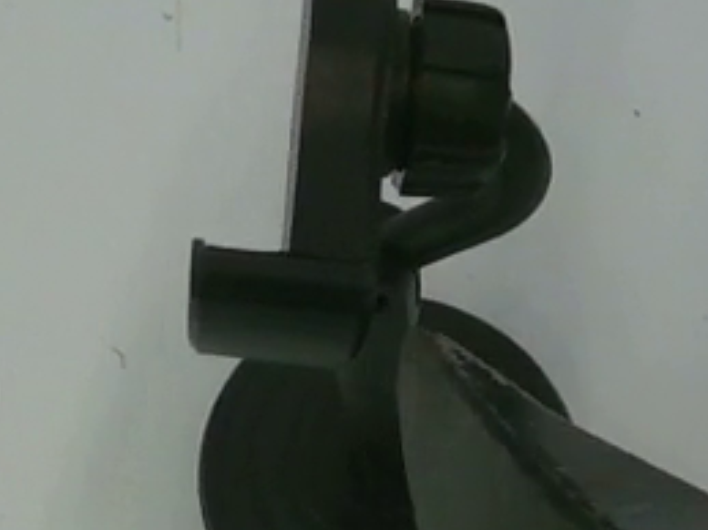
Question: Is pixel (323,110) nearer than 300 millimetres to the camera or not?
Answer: Yes.

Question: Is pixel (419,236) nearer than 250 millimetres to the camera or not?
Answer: Yes.

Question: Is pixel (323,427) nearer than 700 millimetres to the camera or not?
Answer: Yes.

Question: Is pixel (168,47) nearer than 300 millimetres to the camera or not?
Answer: No.

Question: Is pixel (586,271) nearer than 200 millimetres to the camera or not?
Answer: No.

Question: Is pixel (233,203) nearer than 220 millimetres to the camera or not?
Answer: No.

